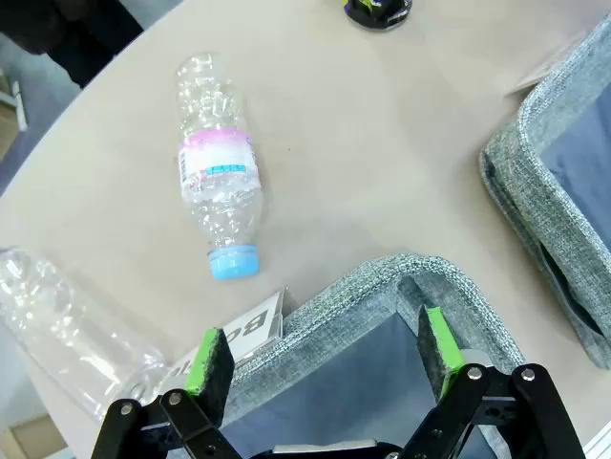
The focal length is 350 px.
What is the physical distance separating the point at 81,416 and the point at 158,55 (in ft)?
1.21

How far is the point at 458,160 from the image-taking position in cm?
23.7

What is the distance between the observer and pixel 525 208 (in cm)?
17.8

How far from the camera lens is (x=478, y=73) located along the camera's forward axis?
9.44 inches

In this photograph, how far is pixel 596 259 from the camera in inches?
5.33

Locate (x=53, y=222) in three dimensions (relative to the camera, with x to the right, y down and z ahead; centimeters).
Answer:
(-25.9, -1.3, 29.0)

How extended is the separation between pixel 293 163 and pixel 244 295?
4.12 inches

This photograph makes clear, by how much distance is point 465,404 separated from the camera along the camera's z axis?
0.256ft

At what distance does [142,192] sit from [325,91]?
17.4 cm

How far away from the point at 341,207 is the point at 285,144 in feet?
0.21

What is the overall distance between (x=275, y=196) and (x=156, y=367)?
0.562 feet

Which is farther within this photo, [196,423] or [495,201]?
[495,201]

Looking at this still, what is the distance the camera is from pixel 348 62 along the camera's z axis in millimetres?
257

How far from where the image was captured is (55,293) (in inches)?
10.93

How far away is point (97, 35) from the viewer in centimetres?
84.5

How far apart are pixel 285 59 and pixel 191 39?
0.10m

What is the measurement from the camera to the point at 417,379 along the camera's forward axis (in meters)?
0.22

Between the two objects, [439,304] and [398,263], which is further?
[439,304]

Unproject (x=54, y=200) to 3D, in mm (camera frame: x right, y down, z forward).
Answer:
(-261, -36, 292)

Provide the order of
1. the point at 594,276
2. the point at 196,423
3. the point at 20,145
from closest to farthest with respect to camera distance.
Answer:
1. the point at 196,423
2. the point at 594,276
3. the point at 20,145

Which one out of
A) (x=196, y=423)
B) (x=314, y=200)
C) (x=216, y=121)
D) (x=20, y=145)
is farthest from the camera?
(x=20, y=145)

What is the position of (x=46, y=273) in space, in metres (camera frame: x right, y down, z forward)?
(-0.265, 0.040, 0.281)

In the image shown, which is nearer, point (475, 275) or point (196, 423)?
point (196, 423)
